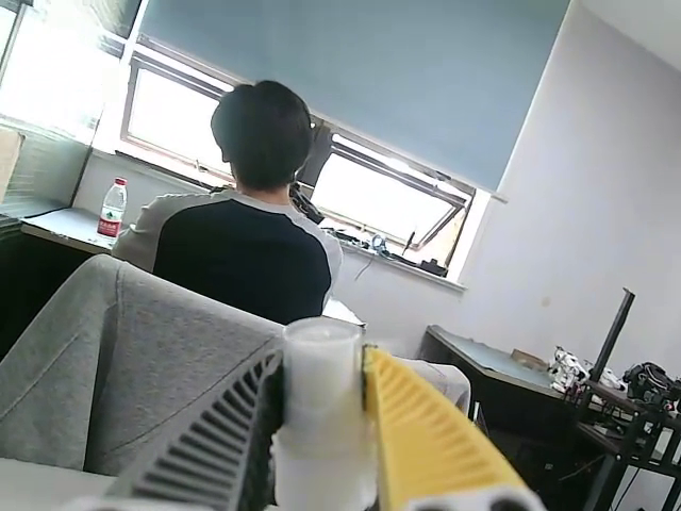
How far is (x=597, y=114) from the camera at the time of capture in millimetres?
2286

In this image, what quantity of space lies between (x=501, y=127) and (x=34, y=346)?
79.80 inches

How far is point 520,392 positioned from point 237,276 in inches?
53.85

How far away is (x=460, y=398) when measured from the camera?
1.861 ft

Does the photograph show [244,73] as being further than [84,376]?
Yes

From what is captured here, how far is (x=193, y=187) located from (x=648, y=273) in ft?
7.321

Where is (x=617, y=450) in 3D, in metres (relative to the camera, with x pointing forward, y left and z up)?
(1.511, -0.864, -0.606)

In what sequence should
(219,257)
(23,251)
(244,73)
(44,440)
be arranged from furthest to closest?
(244,73) → (23,251) → (219,257) → (44,440)

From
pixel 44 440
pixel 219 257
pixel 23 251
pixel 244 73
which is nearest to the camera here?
pixel 44 440

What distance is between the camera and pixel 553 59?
2204 mm

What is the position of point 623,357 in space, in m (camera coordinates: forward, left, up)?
(2.414, -1.404, -0.498)

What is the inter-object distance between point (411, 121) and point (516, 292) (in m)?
0.968

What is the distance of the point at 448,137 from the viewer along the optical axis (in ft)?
6.759

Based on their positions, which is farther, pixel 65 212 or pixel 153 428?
pixel 65 212

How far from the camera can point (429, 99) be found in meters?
2.020

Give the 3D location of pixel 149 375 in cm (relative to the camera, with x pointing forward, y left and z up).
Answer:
(49.3, 19.7, -12.0)

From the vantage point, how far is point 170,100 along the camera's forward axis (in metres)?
1.932

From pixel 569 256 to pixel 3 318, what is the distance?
2.290m

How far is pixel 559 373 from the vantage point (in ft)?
6.126

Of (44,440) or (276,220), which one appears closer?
(44,440)

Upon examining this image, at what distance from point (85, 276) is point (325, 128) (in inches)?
66.23

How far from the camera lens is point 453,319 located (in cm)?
226.4

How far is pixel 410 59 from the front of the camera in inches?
77.99
